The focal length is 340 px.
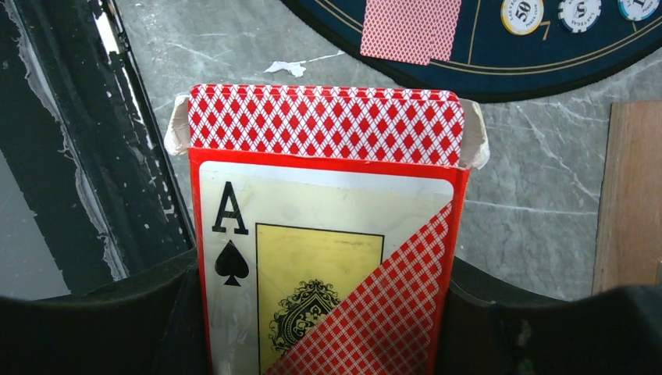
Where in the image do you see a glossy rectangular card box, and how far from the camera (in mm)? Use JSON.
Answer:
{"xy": [329, 226], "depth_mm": 79}

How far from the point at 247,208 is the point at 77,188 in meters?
0.292

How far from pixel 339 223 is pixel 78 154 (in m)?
0.309

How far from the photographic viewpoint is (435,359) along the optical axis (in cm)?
8.5

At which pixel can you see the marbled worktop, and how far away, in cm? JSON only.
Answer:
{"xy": [531, 180], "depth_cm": 34.3}

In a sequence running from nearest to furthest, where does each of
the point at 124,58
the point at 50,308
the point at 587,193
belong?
1. the point at 50,308
2. the point at 124,58
3. the point at 587,193

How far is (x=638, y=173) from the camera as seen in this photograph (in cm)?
34.0

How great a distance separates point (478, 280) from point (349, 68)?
0.254 m

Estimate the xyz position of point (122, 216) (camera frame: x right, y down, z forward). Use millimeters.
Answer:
(-194, 27, 305)

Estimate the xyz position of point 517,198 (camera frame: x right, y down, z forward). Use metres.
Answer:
(0.185, 0.013, 0.345)

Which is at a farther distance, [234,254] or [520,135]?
[520,135]

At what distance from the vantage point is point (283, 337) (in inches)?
3.49

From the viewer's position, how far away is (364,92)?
73 millimetres

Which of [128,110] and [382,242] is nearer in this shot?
[382,242]

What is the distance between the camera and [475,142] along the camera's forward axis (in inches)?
2.87

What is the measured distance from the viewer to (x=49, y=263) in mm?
305

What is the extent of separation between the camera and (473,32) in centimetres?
30.1

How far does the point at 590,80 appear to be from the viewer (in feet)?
1.067

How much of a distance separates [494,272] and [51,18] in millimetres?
466
